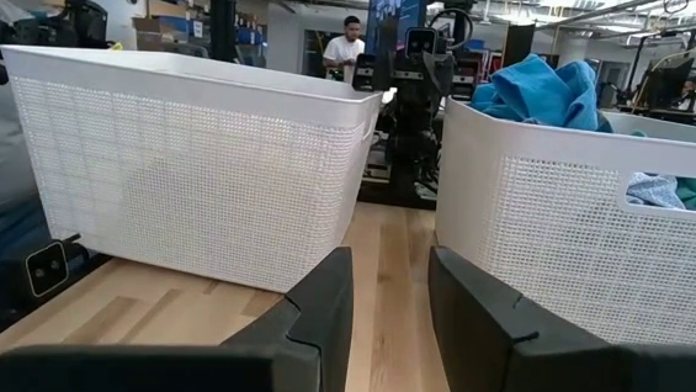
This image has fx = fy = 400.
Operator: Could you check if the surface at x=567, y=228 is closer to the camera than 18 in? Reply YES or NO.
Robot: YES
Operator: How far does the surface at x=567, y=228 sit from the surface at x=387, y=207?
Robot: The surface at x=387, y=207 and the surface at x=567, y=228 are 16.5 in apart.
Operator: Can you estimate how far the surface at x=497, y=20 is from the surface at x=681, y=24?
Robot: Going straight from the surface at x=681, y=24 to the surface at x=497, y=20 covers 92.9 in.
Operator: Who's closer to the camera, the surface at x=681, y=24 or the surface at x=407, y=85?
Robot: Checking the surface at x=681, y=24 against the surface at x=407, y=85, the one with less depth is the surface at x=407, y=85.
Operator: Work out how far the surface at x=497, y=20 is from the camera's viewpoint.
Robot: The camera is separated from the surface at x=497, y=20 by 228.2 in.
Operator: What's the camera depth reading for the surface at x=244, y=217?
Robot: The picture puts the surface at x=244, y=217 at a depth of 16.2 in.
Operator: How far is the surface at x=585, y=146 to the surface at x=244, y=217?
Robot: The surface at x=244, y=217 lies at a distance from the surface at x=585, y=146 of about 12.4 in.
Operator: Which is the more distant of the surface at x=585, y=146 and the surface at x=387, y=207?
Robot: Of the pair the surface at x=585, y=146 and the surface at x=387, y=207, the one farther out is the surface at x=387, y=207.
